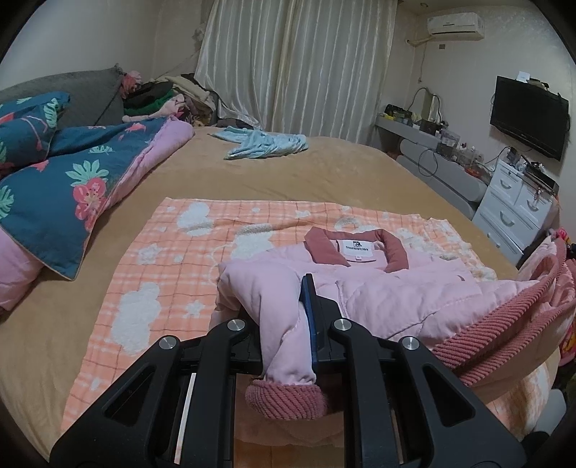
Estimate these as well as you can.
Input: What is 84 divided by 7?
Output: 84 divided by 7 is 12.
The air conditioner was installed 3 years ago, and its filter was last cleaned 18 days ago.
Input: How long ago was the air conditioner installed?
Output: 3 years ago
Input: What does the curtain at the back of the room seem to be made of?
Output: Fabric
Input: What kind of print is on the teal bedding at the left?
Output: Floral
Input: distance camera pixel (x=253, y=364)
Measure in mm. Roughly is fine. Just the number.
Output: 69
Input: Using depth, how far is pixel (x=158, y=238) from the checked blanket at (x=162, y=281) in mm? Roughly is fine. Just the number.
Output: 131
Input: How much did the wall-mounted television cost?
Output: The photo can't show what the television cost.
